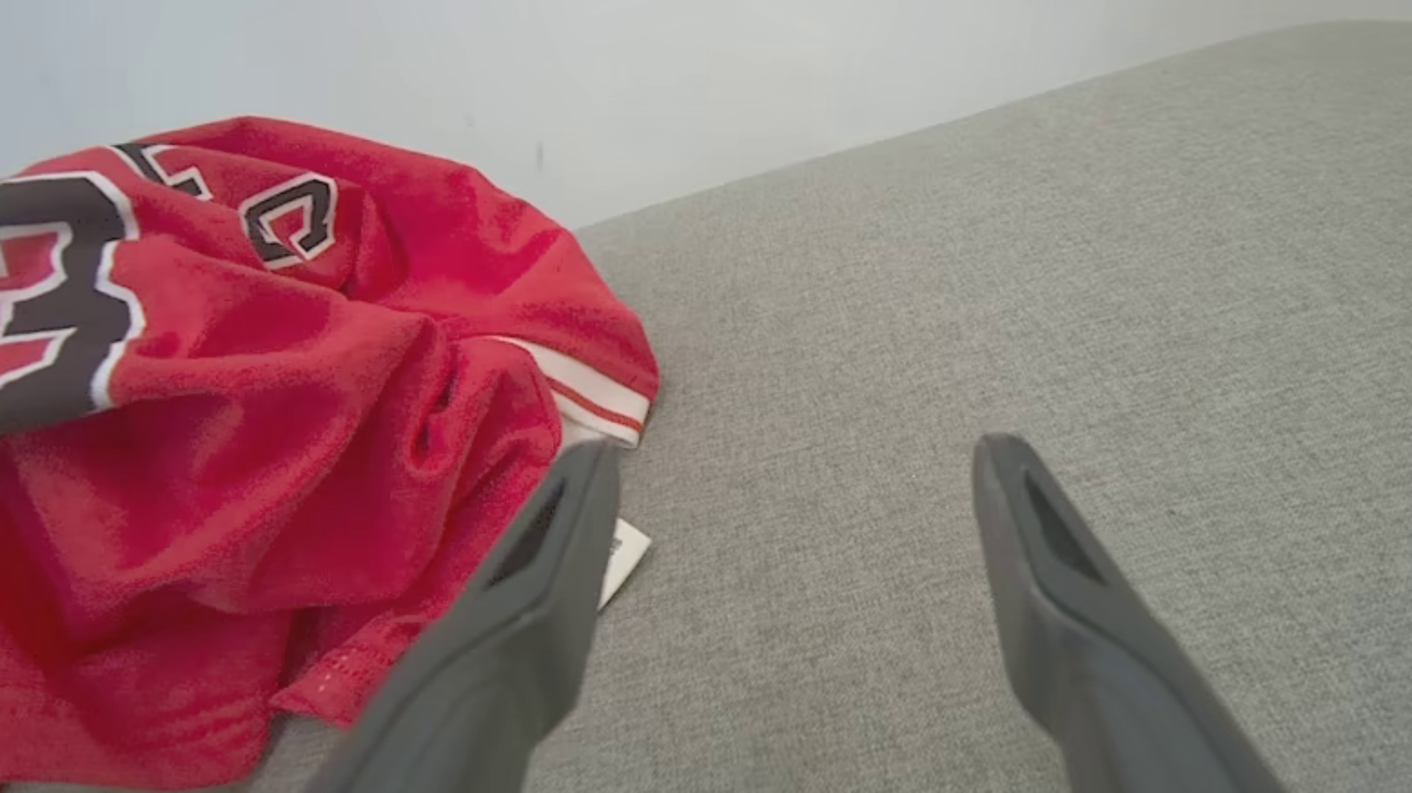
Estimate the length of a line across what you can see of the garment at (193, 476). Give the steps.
Real size ~ 13.8 cm
Opposite edges: (94, 149), (268, 724)
Size in pixels = sqrt((268 - 94)**2 + (724 - 149)**2) = 601 px
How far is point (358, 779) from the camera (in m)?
0.065
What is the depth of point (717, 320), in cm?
31.1
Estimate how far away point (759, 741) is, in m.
0.181
